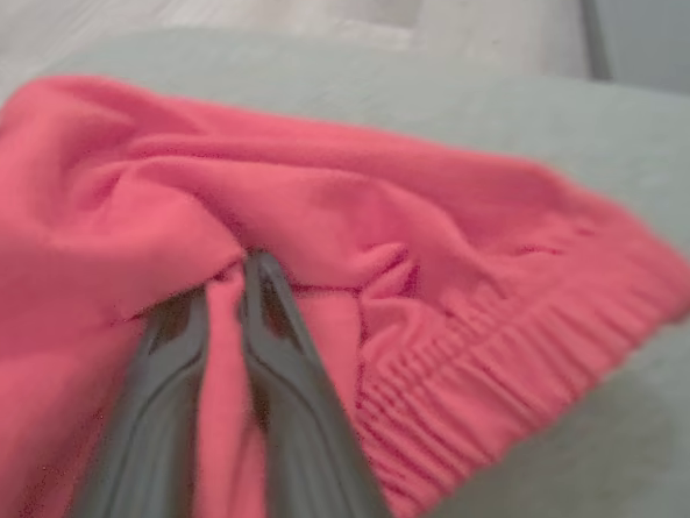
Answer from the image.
How far is point (406, 84) from me, looking through this camera? [millimetres] Digits only.
=> 238
camera to point (191, 116) distance pls
[millimetres] Digits only.
=> 143
How far from the camera would you say point (94, 25) is? [millimetres] Digits only.
=> 931
Quick check: how far is point (506, 510) from point (191, 116)? [millimetres] Digits only.
=> 113
How far into the scene is point (455, 5), counting from the camera? [millimetres] Digits only.
=> 1117
Looking at this photo, what's the depth of point (506, 510)? [millimetres] Digits only.
=> 121
Could you estimate how far point (631, 37) is from the camera? [millimetres] Digits only.
=> 717
distance point (455, 5) and point (94, 25)
[millimetres] Digits only.
=> 679
